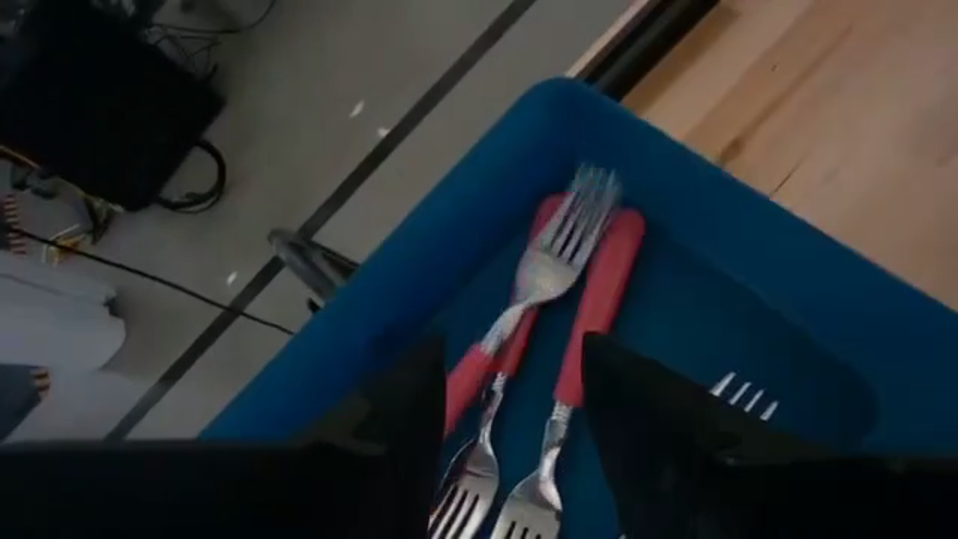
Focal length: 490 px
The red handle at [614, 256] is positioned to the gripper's right.
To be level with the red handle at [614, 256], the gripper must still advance 12 cm.
